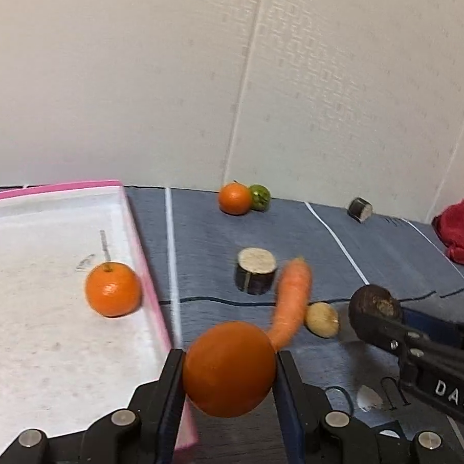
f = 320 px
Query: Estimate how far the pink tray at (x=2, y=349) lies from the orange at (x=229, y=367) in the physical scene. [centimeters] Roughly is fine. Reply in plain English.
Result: The distance of the orange at (x=229, y=367) from the pink tray at (x=2, y=349) is about 17 cm.
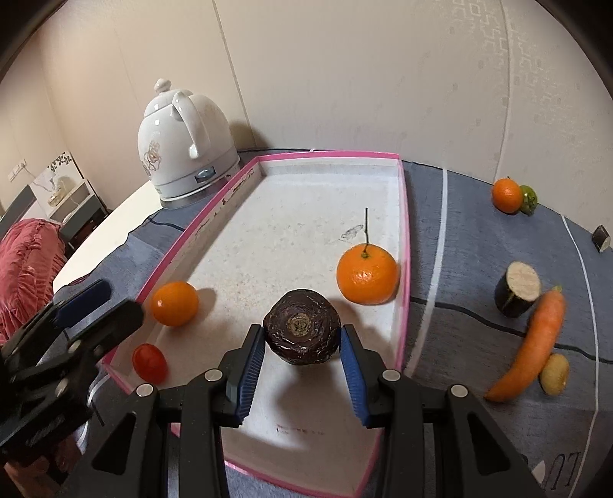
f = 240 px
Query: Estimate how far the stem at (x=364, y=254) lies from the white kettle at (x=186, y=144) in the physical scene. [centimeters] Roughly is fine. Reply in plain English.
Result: The distance of the white kettle at (x=186, y=144) from the stem at (x=364, y=254) is about 26 cm.
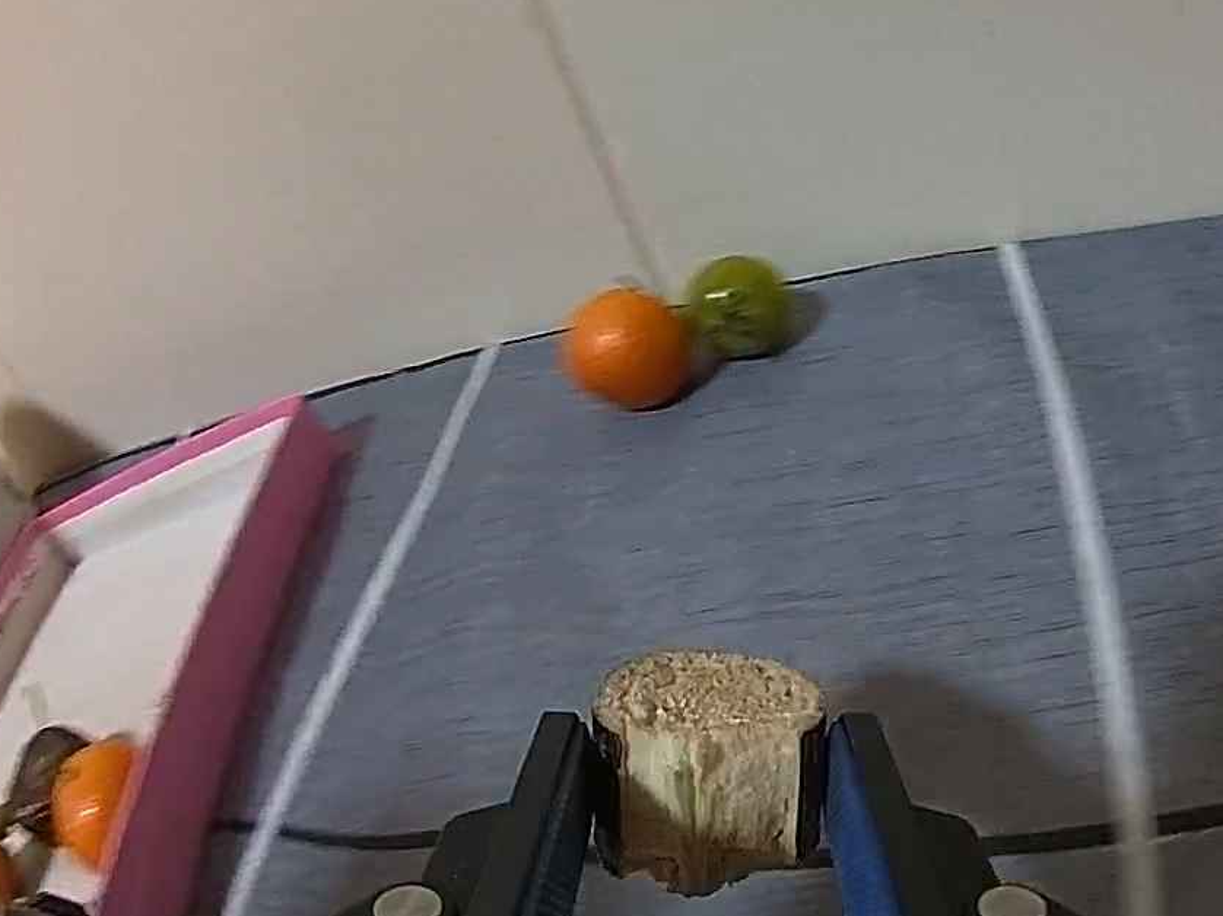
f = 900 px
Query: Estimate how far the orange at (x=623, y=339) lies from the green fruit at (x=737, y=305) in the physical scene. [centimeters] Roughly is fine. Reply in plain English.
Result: The distance of the green fruit at (x=737, y=305) from the orange at (x=623, y=339) is about 4 cm.
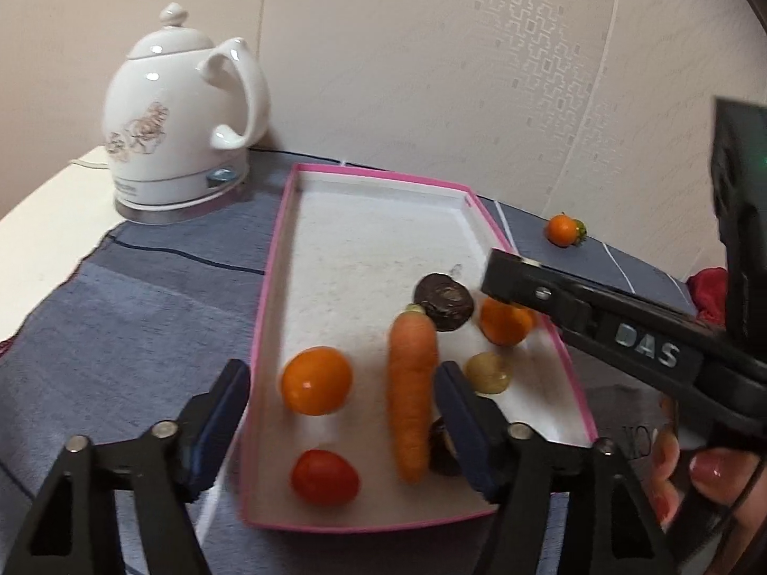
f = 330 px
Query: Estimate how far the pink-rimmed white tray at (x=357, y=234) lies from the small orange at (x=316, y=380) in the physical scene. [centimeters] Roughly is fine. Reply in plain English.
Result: The distance of the small orange at (x=316, y=380) from the pink-rimmed white tray at (x=357, y=234) is about 16 cm.
